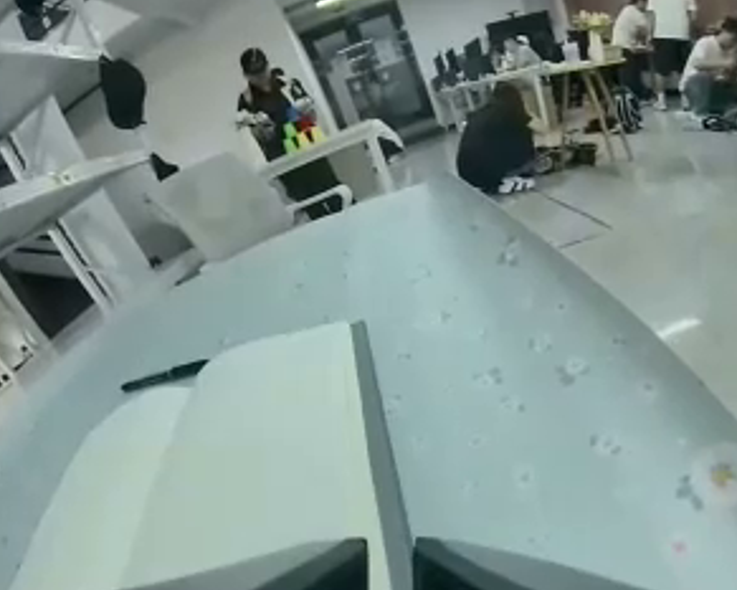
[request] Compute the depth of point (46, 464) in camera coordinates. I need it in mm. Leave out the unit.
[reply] 315
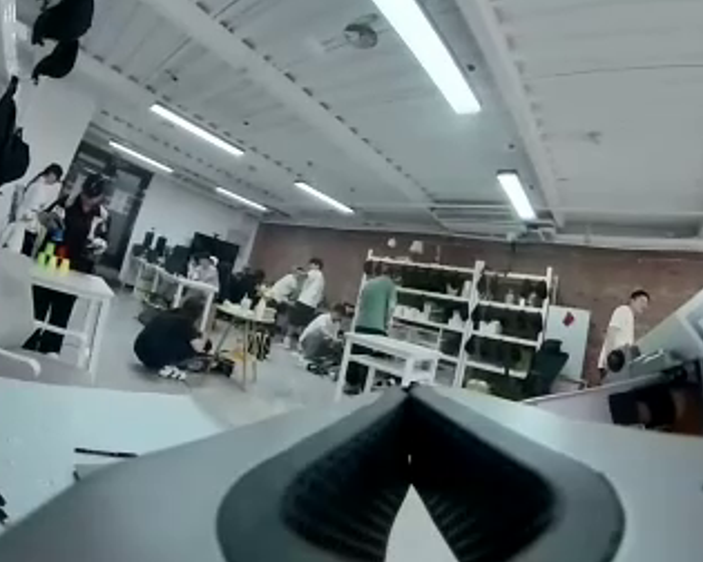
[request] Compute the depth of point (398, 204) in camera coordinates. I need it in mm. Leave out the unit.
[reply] 5026
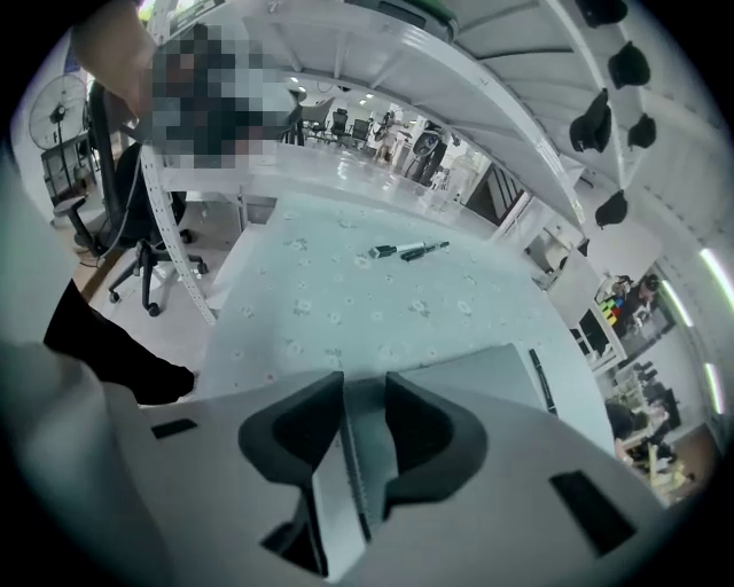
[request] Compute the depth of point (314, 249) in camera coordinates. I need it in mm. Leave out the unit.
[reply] 197
